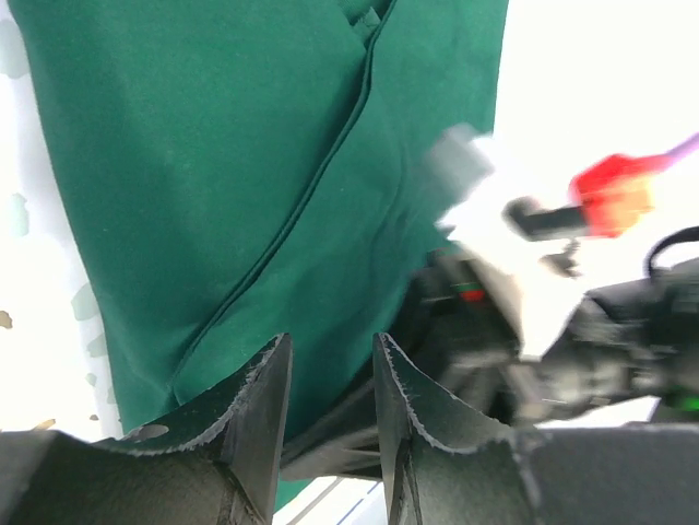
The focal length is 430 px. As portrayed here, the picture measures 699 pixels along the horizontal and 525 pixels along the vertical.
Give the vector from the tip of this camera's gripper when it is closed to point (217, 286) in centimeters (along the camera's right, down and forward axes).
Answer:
(-4.6, -1.7, 1.7)

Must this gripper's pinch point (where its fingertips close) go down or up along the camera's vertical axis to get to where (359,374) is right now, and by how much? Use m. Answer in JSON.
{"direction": "down", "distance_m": 0.026}

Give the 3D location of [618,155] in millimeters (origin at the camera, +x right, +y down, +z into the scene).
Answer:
(73, -31, 117)

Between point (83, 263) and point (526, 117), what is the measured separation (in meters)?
0.42

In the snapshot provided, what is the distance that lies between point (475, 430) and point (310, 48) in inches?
6.43

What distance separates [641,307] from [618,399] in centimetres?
4.2

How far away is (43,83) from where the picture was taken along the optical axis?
12.6cm

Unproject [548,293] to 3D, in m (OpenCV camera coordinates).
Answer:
(0.065, 0.009, 0.144)

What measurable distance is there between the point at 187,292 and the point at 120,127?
61mm

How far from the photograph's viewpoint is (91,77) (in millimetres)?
123

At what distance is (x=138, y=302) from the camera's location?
0.16 meters

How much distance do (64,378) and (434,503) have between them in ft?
0.62

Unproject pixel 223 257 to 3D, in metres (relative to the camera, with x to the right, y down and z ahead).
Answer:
(-0.051, -0.003, 0.164)

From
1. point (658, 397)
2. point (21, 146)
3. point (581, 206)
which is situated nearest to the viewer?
point (581, 206)

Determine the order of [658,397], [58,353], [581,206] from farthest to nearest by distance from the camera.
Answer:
[658,397] → [58,353] → [581,206]

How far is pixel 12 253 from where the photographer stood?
0.15 metres

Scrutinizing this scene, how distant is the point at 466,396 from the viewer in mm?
161

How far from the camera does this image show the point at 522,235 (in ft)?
0.41

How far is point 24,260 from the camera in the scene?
0.502ft

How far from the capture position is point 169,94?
0.444ft

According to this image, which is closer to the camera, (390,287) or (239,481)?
(239,481)

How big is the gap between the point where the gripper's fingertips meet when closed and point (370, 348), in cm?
11.9

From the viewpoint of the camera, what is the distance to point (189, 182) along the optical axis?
14.6 centimetres

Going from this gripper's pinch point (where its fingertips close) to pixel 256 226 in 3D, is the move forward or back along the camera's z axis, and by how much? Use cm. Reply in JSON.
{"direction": "forward", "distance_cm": 2.4}

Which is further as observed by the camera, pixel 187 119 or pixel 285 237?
pixel 285 237

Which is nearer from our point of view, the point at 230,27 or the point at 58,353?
the point at 230,27
